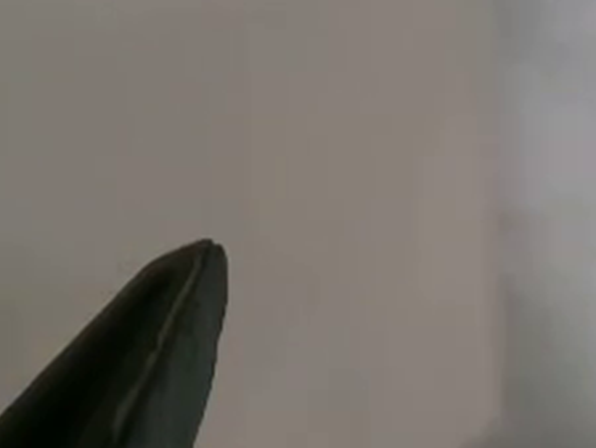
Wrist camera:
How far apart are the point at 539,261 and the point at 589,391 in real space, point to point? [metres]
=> About 0.115 metres apart.
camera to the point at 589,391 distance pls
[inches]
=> Its depth is about 26.2 inches.
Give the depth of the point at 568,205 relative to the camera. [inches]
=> Somewhere near 27.3 inches.
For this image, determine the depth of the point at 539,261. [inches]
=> It's 27.4 inches away.
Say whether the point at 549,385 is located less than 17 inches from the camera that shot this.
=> Nope
